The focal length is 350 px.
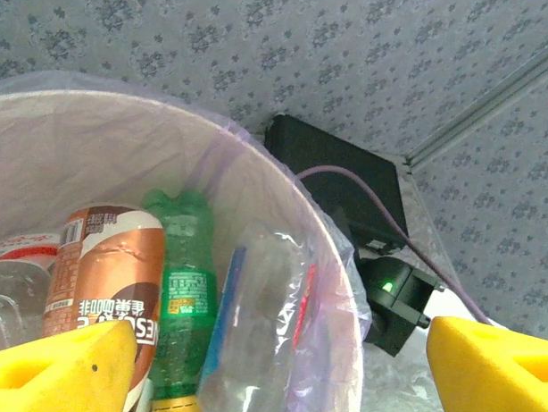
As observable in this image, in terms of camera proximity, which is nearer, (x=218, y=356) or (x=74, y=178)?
(x=218, y=356)

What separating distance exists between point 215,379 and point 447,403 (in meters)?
0.15

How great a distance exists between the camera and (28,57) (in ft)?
1.50

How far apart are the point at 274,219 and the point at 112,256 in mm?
122

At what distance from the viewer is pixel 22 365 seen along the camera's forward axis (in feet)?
0.23

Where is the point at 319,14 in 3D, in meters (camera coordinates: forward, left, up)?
(0.504, -0.065, 0.276)

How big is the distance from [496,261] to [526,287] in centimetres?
7.6

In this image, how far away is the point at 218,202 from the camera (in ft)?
0.94

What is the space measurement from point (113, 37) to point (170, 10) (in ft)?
0.28

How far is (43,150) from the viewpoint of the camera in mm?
220

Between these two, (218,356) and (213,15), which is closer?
(218,356)

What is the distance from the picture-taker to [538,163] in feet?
2.38

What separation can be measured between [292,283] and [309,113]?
54.8cm

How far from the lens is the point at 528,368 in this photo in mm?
68

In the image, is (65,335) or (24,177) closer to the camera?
(65,335)

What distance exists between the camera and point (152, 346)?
0.606 feet

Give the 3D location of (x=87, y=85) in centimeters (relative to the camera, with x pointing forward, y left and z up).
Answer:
(20.5, 11.0, 7.1)

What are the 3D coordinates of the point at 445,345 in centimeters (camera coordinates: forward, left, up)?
(8.3, -4.1, -3.4)

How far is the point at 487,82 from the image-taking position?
750 mm

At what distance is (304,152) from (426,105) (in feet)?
1.11

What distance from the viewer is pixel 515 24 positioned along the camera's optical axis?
61.1 cm

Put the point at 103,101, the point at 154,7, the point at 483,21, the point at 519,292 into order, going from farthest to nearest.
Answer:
the point at 519,292 > the point at 483,21 > the point at 154,7 > the point at 103,101

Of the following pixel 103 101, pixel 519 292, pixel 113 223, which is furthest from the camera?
pixel 519 292
